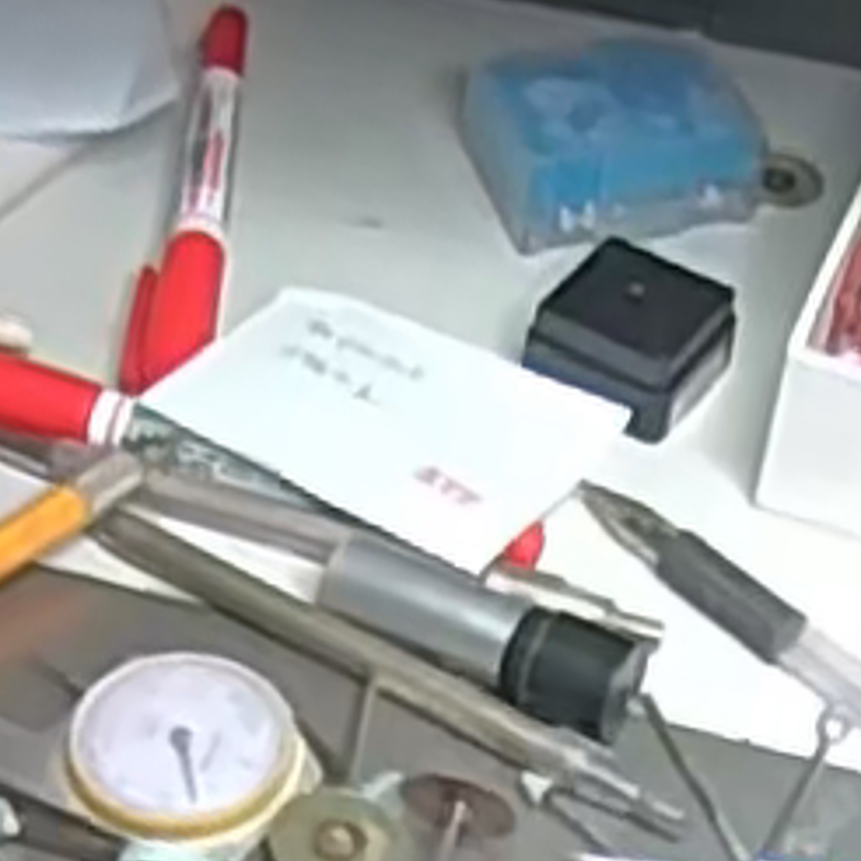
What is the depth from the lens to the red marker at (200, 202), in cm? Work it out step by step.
Edges: (235, 4), (158, 381)
Actual span parallel to the image plane ~ 8.3 cm
Span in pixels = sqrt((235 - 158)**2 + (381 - 4)**2) = 385 px
Focal length ~ 2140 px
Depth = focal length * actual span / span in pixels = 2140 * 8.3 / 385 = 46.1 cm
